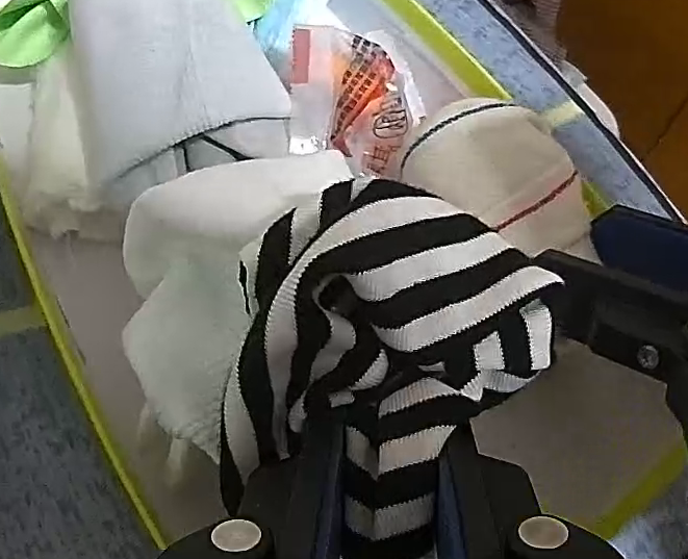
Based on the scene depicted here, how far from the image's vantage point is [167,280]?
136 mm

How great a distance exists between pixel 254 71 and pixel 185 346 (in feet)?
0.251

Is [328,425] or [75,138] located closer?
[328,425]

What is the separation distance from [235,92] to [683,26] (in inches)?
34.95

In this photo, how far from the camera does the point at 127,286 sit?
0.565 ft

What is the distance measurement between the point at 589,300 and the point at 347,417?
6.1 centimetres

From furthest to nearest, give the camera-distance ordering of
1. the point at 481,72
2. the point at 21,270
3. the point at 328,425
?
the point at 481,72
the point at 21,270
the point at 328,425

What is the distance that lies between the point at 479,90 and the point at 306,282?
0.452 feet

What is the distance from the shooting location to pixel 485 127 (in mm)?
167

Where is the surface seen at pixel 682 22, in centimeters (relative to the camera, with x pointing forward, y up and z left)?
(79.3, 37.6, -49.6)

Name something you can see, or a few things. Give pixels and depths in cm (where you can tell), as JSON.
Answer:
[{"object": "green-rimmed box", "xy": [8, 216]}, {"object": "black-and-white striped sock", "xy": [384, 320], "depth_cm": 10.2}]

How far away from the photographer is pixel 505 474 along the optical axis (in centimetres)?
9.4

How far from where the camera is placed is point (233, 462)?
0.349ft

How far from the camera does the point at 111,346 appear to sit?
163 mm

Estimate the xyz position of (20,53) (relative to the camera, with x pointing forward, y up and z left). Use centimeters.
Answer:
(17.5, 7.0, 10.3)

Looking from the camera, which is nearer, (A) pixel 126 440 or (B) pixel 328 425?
(B) pixel 328 425

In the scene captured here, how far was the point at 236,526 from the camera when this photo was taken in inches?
3.15

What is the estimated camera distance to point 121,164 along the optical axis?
0.496 ft
